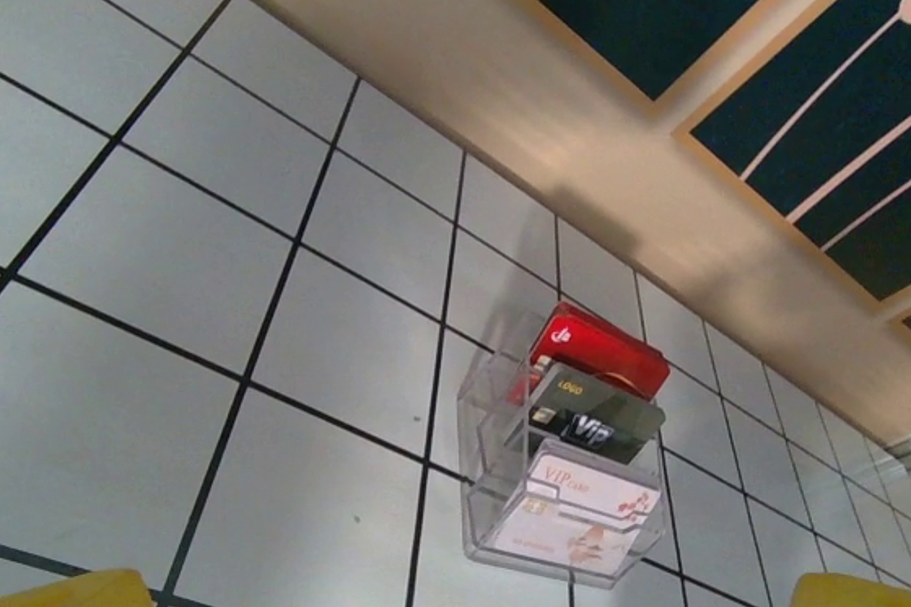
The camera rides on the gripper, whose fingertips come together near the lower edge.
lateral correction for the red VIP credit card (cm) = 5.9 right
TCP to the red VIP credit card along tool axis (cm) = 24.4
